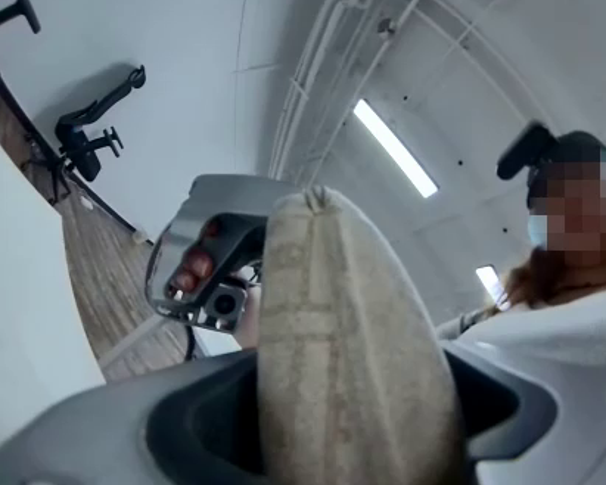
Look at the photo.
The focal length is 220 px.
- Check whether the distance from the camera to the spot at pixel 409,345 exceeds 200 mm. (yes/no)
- No.
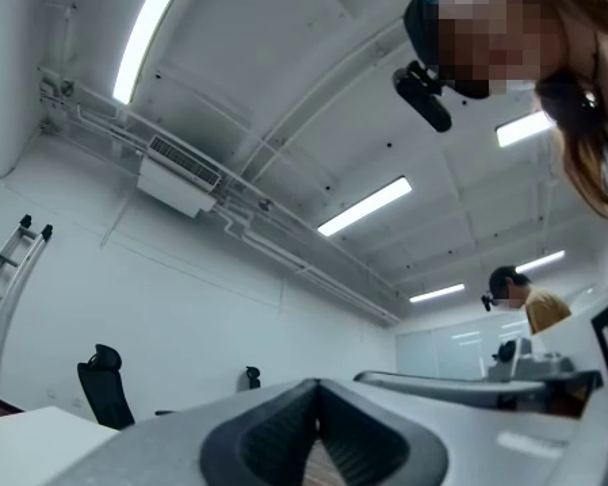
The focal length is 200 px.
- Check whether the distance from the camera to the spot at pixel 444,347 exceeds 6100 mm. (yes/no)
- No.
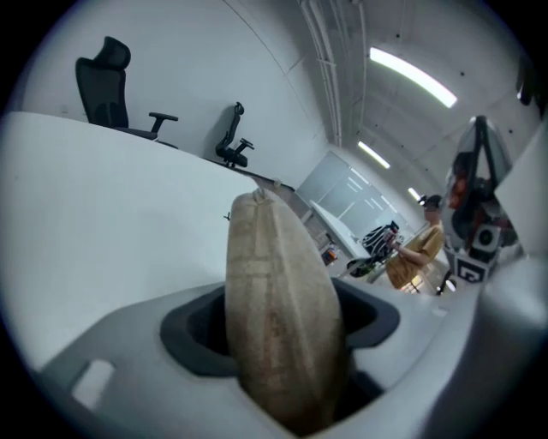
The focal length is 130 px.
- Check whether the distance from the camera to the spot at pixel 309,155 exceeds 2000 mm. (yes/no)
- Yes.
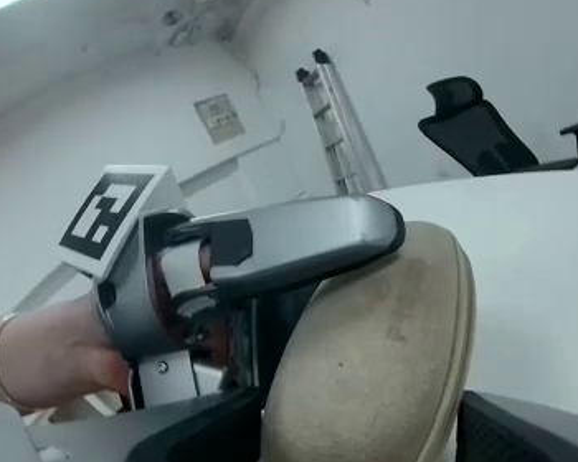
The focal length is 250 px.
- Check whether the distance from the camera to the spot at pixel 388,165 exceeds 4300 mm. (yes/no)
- No.
